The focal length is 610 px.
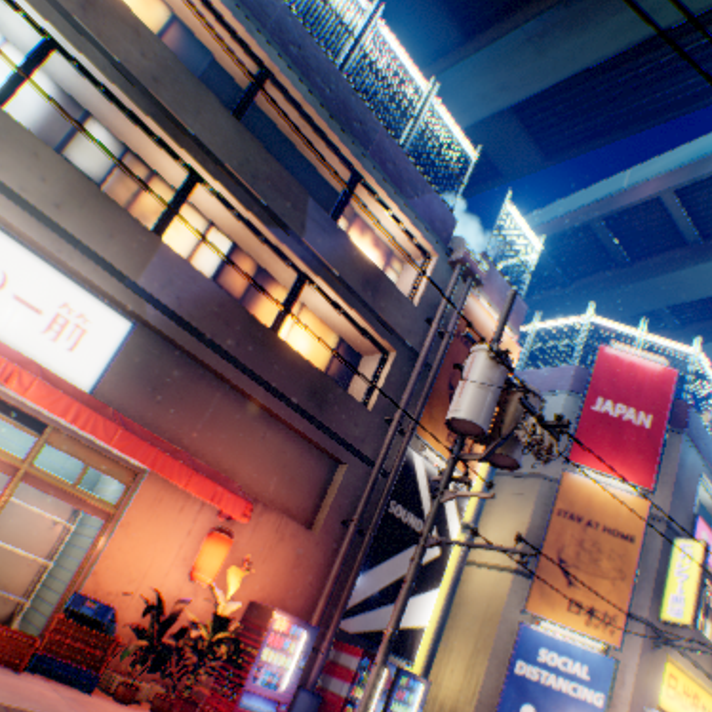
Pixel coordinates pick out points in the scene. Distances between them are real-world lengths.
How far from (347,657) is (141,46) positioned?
11744 millimetres

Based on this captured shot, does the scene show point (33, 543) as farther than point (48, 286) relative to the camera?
Yes

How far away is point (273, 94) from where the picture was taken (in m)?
13.6

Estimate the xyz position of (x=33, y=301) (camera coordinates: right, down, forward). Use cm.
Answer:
(-489, -76, 964)

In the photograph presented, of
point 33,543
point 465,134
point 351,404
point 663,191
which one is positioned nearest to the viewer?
point 33,543

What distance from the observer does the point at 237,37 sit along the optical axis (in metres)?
12.7

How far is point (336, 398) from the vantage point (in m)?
13.0

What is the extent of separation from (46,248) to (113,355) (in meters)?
1.85

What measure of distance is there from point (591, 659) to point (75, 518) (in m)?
13.0

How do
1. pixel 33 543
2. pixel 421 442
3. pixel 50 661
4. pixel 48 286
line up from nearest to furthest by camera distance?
pixel 50 661, pixel 48 286, pixel 33 543, pixel 421 442

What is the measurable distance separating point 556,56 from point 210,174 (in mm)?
17877

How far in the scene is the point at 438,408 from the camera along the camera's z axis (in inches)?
582

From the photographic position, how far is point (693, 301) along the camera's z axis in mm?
31546

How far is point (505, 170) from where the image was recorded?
1225 inches

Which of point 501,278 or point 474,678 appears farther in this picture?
point 501,278

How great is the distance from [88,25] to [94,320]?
4.70 meters

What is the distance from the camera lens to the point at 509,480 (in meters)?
18.5

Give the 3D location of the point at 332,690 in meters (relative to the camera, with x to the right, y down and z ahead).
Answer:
(-0.46, 6.61, 11.37)

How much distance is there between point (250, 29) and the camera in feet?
41.7

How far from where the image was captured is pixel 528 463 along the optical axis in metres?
18.4

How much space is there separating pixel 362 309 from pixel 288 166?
361cm

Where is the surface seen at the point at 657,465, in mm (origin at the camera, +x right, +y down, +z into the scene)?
(9085, 3337, 17682)

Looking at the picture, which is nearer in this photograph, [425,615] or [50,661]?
[50,661]
